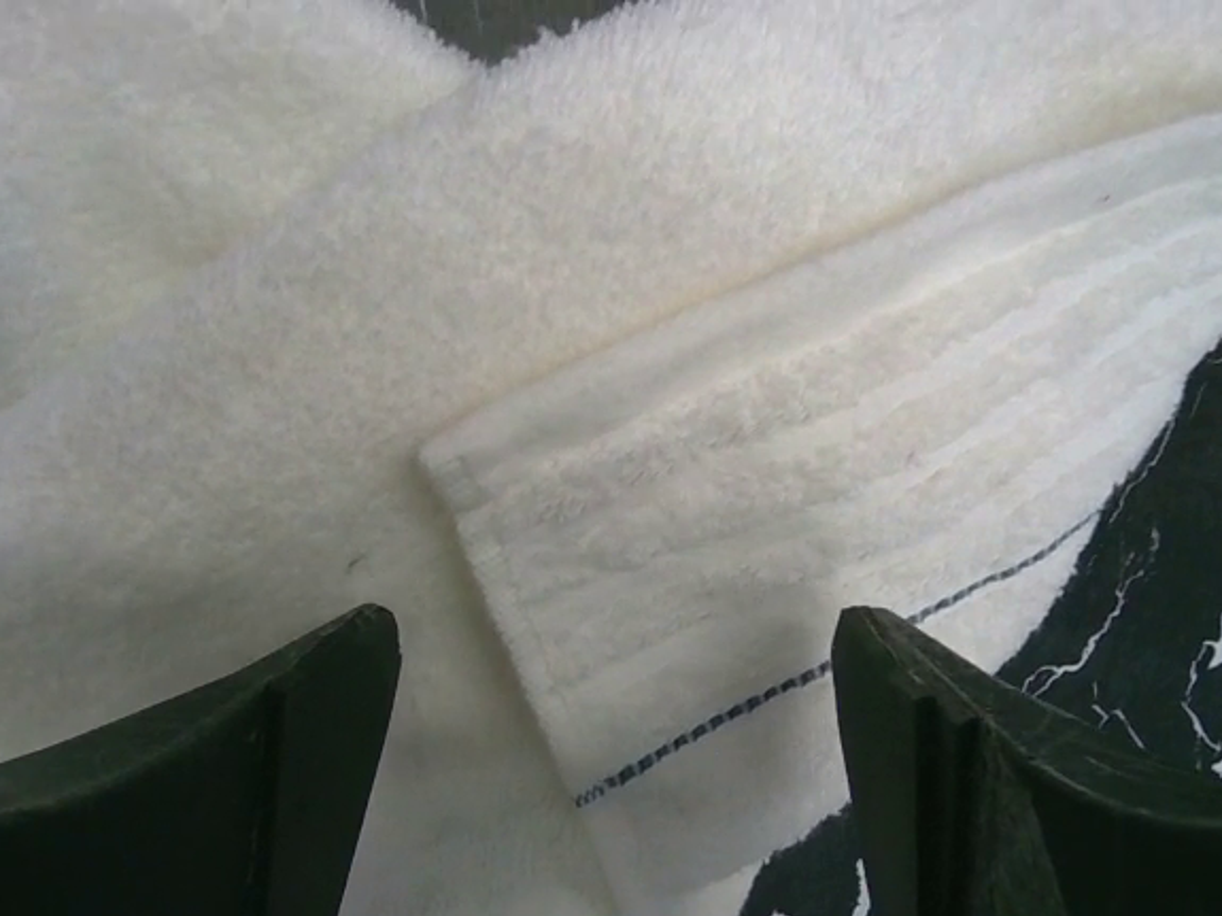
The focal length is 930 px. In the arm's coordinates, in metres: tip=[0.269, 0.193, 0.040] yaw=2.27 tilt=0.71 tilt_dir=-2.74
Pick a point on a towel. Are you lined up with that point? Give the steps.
Towel: at (164, 500)
Spot straight below the gripper: (600, 607)
Gap right in the image ≈ -0.068 m
Gap up in the image ≈ 0.020 m
Image right, in the arm's axes = (cos(yaw), sin(yaw)) = (cos(2.27), sin(2.27)) = (-0.644, 0.765)
Image up, in the arm's axes = (-sin(yaw), cos(yaw)) = (-0.765, -0.644)
Move = gap right * image right + gap up * image up = -0.068 * (-0.644, 0.765) + 0.020 * (-0.765, -0.644) = (0.028, -0.065) m
New position = tip + move = (0.269, 0.193) + (0.028, -0.065) = (0.297, 0.128) m
Length of the move = sqrt(0.028^2 + (-0.065)^2) = 0.071 m
Lined up (within 0.02 m)? 0.071 >= 0.02, so no
